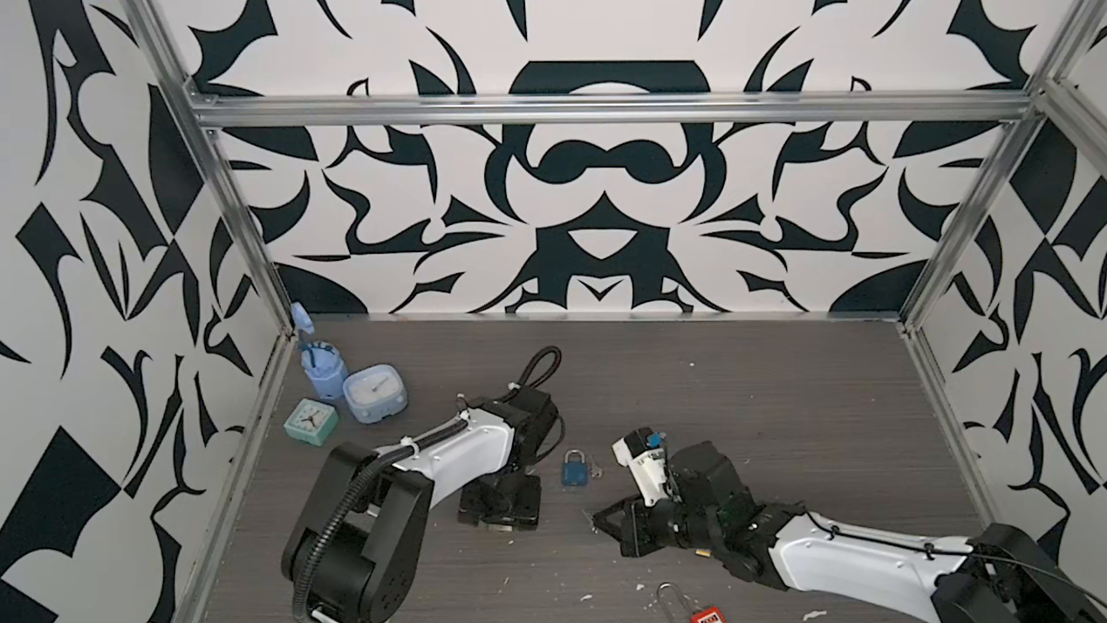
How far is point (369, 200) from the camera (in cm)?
109.8
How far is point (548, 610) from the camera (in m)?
0.900
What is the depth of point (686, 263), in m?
1.201
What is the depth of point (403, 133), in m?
1.009
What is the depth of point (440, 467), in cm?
59.6
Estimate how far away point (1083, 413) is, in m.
0.878
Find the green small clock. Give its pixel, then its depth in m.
(309, 421), 1.057 m
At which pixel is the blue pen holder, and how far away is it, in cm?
(325, 369), 106.1 cm
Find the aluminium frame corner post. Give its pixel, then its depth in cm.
(205, 135), 97.0 cm
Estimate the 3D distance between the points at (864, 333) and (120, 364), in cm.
121.0
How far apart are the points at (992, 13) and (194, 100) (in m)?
1.098
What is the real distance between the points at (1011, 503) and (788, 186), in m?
0.616
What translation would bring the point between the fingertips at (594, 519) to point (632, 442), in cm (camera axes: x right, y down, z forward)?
4.4, -10.6, -5.9
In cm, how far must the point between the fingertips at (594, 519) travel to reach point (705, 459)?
22.3
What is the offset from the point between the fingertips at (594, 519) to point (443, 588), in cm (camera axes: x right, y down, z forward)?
-20.6, 10.3, 4.2
